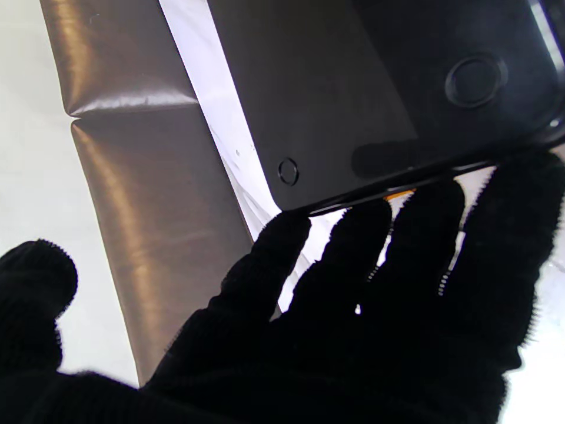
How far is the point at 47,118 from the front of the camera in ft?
1.210

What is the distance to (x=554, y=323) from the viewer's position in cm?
16.7

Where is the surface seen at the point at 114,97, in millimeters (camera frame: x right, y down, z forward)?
(-232, -158, 420)

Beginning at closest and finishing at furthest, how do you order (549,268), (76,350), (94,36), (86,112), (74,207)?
(549,268), (76,350), (74,207), (86,112), (94,36)

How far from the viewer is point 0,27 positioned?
0.372m

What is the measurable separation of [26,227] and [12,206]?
0.028 metres

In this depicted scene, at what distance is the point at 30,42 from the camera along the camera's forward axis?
0.386 meters

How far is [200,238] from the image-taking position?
1.367ft

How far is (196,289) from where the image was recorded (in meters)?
0.394

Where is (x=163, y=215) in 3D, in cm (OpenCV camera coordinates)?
(-15.4, 0.5, 40.1)

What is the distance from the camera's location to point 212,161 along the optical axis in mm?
464

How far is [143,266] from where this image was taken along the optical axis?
0.372m

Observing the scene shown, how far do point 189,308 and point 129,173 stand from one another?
0.188m

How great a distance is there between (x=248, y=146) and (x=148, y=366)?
0.919 ft

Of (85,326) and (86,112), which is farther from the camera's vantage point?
(86,112)

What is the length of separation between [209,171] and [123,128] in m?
0.128

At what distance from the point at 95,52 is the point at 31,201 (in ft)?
0.768

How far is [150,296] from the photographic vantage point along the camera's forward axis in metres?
0.367

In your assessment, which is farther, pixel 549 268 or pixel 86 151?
pixel 86 151

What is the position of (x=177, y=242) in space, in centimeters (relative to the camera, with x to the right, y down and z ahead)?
(-13.6, 3.9, 40.0)

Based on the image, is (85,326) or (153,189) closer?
(85,326)

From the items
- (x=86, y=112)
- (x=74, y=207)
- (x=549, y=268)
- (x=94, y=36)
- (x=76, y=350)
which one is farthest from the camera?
(x=94, y=36)

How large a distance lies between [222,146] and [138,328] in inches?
10.26
